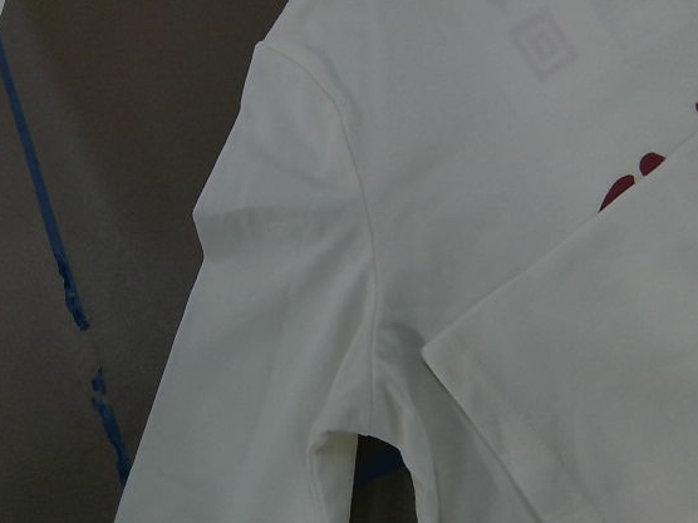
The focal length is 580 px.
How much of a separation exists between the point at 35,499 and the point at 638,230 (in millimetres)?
373

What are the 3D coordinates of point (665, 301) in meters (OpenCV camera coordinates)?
(0.124, 0.016, 0.227)

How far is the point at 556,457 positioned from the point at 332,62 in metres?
0.219

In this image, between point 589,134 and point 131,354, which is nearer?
point 589,134

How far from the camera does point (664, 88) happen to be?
23.7 cm

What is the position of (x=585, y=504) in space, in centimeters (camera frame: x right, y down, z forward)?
(9.2, 9.5, 22.6)

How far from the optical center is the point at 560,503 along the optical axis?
23.0cm

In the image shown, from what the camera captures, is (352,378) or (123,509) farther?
(123,509)

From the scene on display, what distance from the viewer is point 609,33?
249mm

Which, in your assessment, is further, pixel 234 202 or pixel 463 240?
pixel 234 202

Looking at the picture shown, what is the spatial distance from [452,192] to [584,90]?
70 mm

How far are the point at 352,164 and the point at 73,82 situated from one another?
22.4cm

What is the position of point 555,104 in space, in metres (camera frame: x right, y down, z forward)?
(0.091, -0.069, 0.255)

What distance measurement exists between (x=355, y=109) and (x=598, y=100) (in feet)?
0.376

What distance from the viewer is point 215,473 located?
30.7cm

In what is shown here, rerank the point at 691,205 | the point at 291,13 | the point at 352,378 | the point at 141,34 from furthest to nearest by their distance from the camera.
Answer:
the point at 141,34 > the point at 291,13 > the point at 352,378 > the point at 691,205

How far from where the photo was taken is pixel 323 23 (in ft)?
1.026

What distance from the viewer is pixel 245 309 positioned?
0.311 metres

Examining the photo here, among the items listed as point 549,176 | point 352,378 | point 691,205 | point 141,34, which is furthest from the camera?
point 141,34

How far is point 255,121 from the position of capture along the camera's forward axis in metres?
0.324

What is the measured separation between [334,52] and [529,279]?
15.7 cm

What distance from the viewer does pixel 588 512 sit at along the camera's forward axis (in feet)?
0.738

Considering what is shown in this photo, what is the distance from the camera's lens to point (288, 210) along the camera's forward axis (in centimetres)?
30.7
